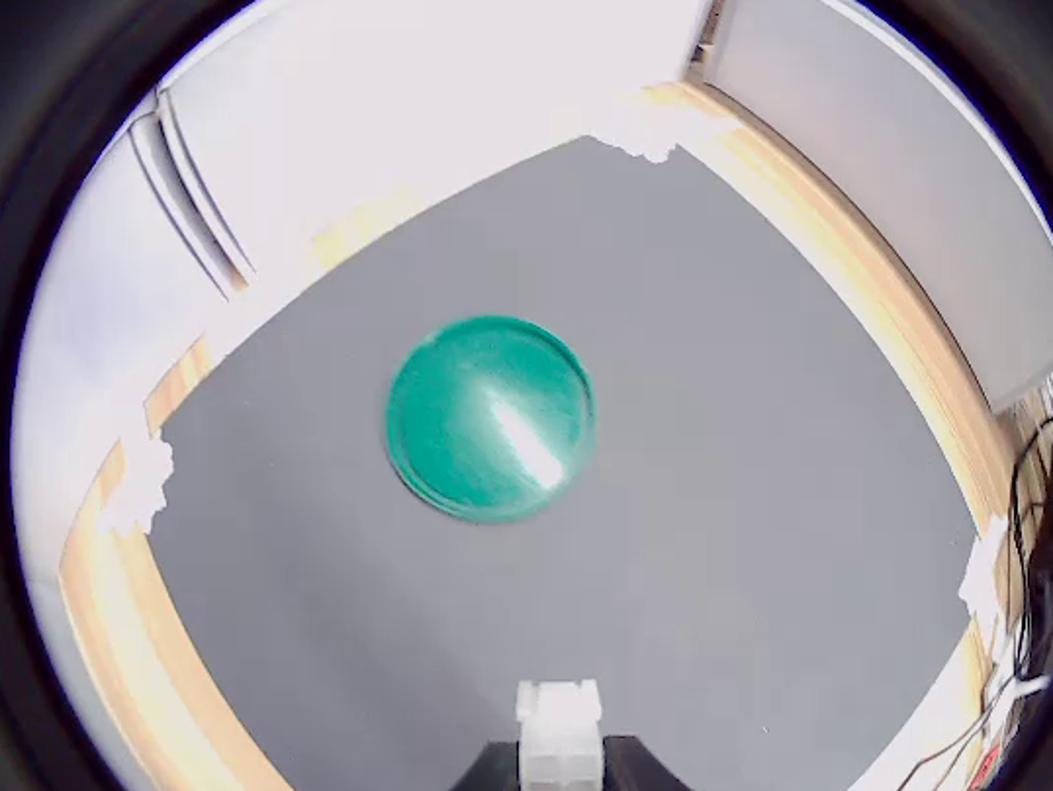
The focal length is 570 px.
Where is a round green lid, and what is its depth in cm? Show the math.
Pixel: (492, 398)
Opposite edges: (415, 492), (562, 345)
Size in pixels = √((562 - 415)² + (492 - 345)²) = 208 px
Actual size ≈ 8.7 cm
Depth = focal length · actual size / size in pixels = 570 · 8.7 / 208 = 23.8 cm
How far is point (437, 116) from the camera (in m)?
0.233
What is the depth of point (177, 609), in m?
0.196
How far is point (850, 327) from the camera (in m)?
0.258
